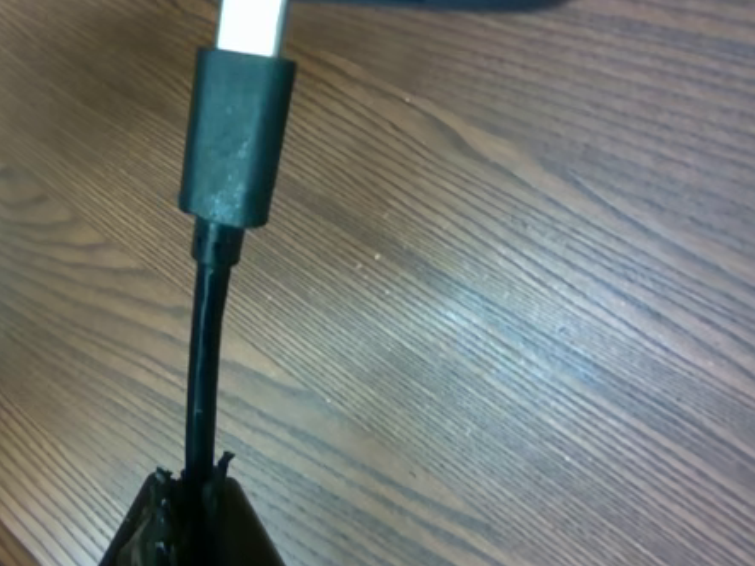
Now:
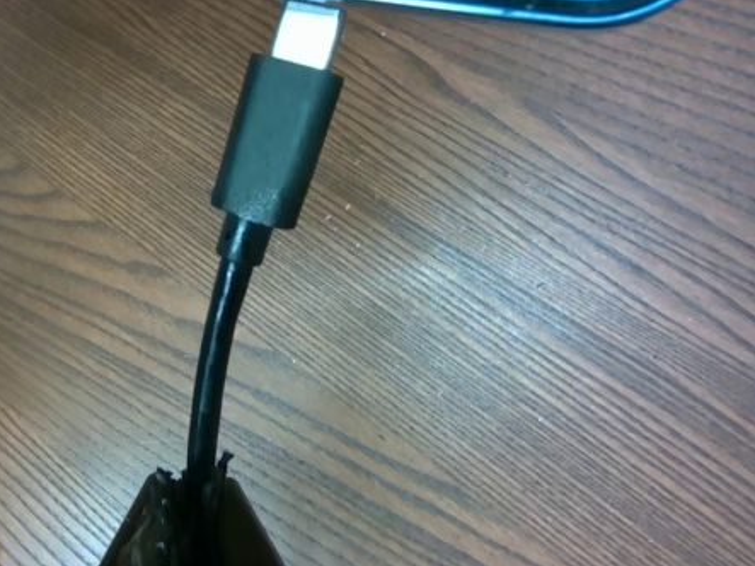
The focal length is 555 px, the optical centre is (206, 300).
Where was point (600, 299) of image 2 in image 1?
[621, 343]
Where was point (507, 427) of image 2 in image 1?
[535, 466]
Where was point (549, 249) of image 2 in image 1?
[570, 296]
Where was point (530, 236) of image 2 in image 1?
[551, 283]
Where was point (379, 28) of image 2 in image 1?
[403, 94]
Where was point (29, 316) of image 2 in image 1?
[80, 356]
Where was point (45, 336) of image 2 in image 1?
[94, 375]
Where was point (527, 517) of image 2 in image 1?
[558, 555]
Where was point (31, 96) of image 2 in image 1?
[86, 156]
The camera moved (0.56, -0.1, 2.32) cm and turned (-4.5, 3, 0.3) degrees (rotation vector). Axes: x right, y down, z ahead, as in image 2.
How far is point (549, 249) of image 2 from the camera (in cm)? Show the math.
In image 1: (570, 296)
Lens distortion: small
With the camera's turn undone = (570, 296) rotated by (4.5, -3, -0.3) degrees = (531, 251)
Shift in x = 531 - 549 = -18 px
Pixels from centre = 531 - 206 = 325 px
Depth = (focal length * move right - pixels from centre * move ahead) / shift = (555 * 0.56 - 325 * 2.32) / (-18) = (310.8 - 754) / (-18) = -443.2 / (-18) = 24.6 cm
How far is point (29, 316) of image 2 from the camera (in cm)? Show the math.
In image 1: (80, 356)
Lens distortion: small
With the camera's turn undone = (80, 356) rotated by (4.5, -3, -0.3) degrees = (50, 313)
Shift in x = 50 - 29 = 21 px
Pixels from centre = 50 - 206 = -156 px
Depth = (focal length * move right - pixels from centre * move ahead) / shift = (555 * 0.56 - (-156) * 2.32) / 21 = (310.8 - (-361.92)) / 21 = 672.72 / 21 = 32.0 cm
